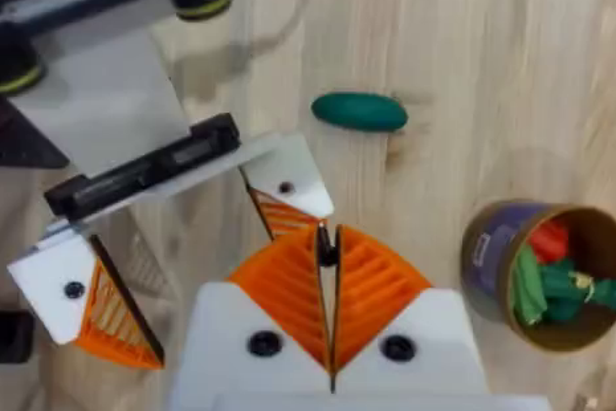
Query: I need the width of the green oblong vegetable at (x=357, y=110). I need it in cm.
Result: 3.2cm
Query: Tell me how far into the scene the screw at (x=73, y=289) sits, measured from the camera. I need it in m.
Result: 0.261m
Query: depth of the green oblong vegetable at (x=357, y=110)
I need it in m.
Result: 0.436m
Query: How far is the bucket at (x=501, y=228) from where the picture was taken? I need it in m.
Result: 0.458m
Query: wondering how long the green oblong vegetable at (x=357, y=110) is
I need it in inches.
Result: 3.5in
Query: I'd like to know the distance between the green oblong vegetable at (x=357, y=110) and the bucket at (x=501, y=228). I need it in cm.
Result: 17.6cm
